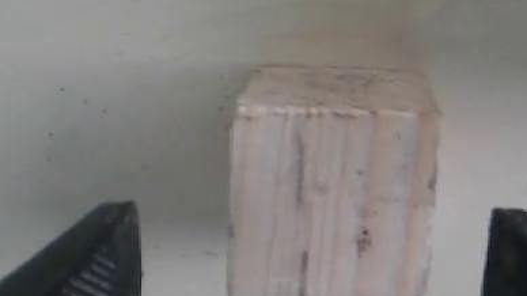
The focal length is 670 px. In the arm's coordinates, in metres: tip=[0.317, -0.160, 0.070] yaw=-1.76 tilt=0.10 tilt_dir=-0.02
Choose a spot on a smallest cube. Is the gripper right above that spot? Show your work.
Smallest cube: pixel (334, 147)
Where the gripper would land: (322, 171)
Gap right in the image ≈ 0.003 m
Gap up in the image ≈ 0.007 m
Image right, in the arm's axes = (cos(yaw), sin(yaw)) = (cos(-1.76), sin(-1.76)) = (-0.188, -0.982)
Image up, in the arm's axes = (-sin(yaw), cos(yaw)) = (0.982, -0.188)
Move = gap right · image right + gap up · image up = 0.003 · (-0.188, -0.982) + 0.007 · (0.982, -0.188) = (0.006, -0.004) m
Goal = tip + move = (0.317, -0.160) + (0.006, -0.004) = (0.323, -0.164) m
Distance to move = √(0.006² + (-0.004)²) = 0.007 m
Lined up (within 0.02 m)? 0.007 < 0.02, so yes
